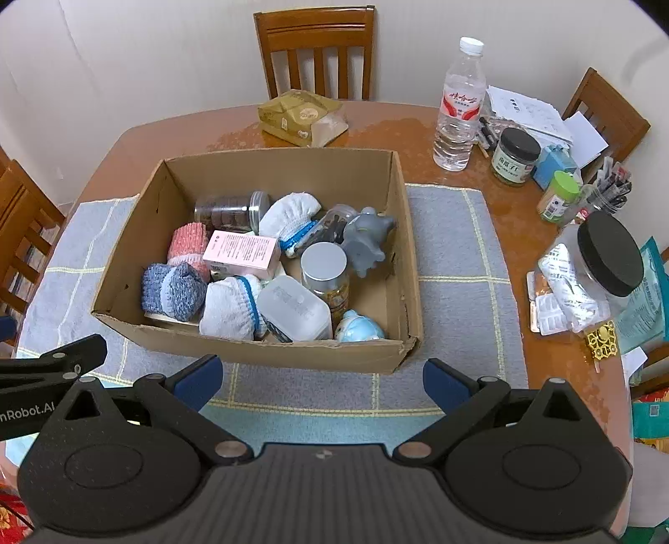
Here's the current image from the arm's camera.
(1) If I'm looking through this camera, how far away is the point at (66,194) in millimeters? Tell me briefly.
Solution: Maybe 1427 millimeters.
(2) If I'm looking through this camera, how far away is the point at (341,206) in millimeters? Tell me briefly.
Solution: Maybe 355 millimeters.
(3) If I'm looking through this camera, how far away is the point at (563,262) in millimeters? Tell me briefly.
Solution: Maybe 292 millimeters.
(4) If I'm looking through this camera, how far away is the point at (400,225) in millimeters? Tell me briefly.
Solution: Maybe 296 millimeters.
